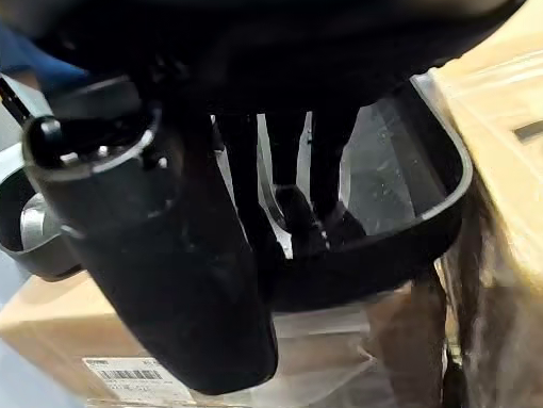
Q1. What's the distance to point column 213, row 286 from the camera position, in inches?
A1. 2.6 in

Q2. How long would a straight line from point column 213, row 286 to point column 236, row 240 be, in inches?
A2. 0.4 in

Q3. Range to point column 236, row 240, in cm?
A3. 7.0 cm

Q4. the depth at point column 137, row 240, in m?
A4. 0.058 m

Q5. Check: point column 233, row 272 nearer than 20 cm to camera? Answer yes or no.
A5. yes

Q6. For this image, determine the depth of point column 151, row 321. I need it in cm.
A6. 6.7 cm

